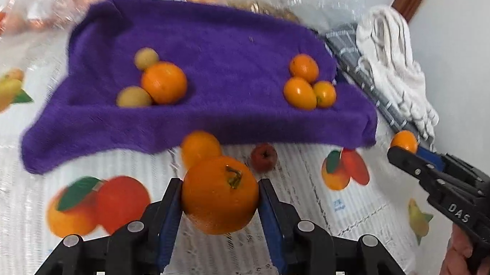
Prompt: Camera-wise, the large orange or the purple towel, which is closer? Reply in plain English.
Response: The large orange is nearer the lens.

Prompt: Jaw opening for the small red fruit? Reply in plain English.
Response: It measures about 2cm.

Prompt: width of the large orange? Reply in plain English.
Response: I'd say 4cm.

